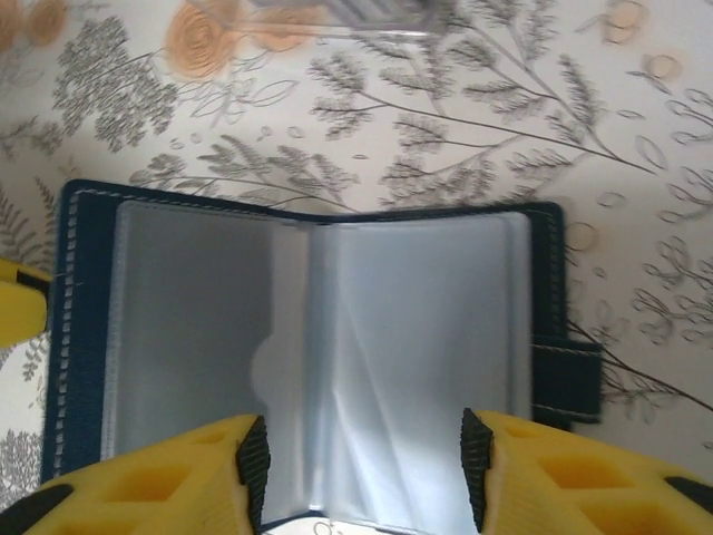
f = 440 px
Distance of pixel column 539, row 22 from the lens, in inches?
approximately 5.5 in
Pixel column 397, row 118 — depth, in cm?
approximately 15.4 cm
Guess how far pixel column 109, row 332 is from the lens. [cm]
approximately 11.1 cm
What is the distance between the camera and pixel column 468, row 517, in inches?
approximately 5.2 in
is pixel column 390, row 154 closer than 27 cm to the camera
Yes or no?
yes
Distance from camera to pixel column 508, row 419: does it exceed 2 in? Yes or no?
yes
